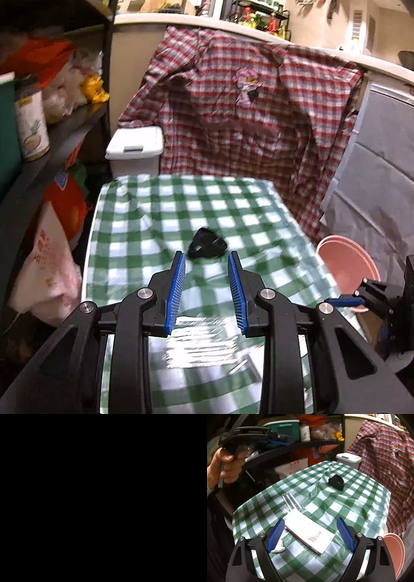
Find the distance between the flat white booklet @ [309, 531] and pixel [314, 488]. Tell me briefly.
Just about 16.3 cm.

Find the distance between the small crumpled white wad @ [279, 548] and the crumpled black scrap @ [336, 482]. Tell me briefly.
Just about 28.2 cm.

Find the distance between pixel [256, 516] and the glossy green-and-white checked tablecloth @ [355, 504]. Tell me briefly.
Just about 33.5 cm.

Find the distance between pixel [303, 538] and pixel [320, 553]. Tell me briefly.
Just about 4.8 cm.

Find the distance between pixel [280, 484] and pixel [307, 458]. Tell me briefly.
Just about 33.6 cm.

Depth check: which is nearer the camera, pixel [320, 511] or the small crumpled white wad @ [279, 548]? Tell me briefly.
The small crumpled white wad @ [279, 548] is nearer the lens.

